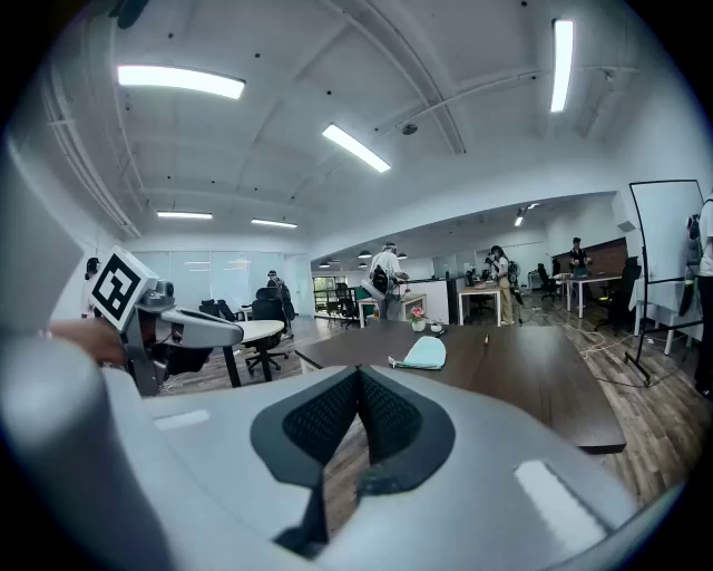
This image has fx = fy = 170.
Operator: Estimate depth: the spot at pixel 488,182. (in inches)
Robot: 87 inches
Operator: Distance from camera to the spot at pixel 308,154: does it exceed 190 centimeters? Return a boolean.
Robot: true
